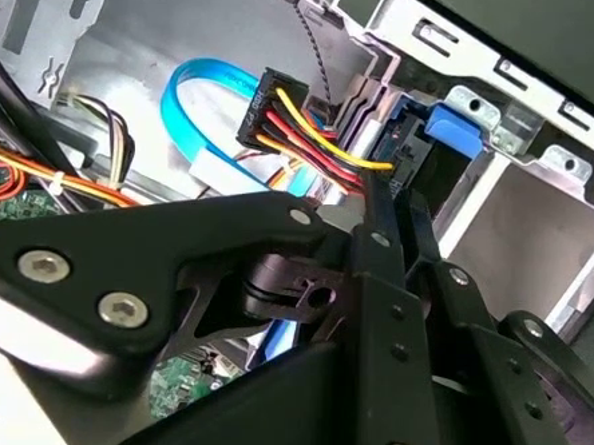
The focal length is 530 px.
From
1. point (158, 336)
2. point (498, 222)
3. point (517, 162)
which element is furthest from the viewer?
point (498, 222)

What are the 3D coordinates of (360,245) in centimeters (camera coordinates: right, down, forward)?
(1.4, 0.5, 11.5)

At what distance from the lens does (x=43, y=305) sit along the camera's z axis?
0.068m

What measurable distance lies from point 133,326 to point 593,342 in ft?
0.470

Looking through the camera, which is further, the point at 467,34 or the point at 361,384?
the point at 467,34

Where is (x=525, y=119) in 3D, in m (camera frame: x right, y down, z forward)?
(0.068, -0.031, 0.152)

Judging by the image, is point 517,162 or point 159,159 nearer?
point 517,162

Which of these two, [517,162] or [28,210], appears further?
[28,210]

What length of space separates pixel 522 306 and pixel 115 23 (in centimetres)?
25.1

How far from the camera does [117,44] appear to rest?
0.299 m

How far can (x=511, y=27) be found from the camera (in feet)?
0.423

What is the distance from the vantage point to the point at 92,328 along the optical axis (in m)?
0.068

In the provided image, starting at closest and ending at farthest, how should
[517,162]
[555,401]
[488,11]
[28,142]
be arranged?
[555,401] < [488,11] < [517,162] < [28,142]

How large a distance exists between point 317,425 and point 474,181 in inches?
4.41

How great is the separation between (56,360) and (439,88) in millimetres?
125

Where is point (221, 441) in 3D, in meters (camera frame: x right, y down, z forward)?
(-0.009, 0.027, 0.065)

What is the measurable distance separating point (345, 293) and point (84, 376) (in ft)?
0.165

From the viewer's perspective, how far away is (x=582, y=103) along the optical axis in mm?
139

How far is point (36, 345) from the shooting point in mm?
69

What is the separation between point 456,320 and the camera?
0.105 m

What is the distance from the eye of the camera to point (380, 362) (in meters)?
0.078

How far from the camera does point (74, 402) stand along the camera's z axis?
0.070 meters

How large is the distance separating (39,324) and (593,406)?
0.093 meters
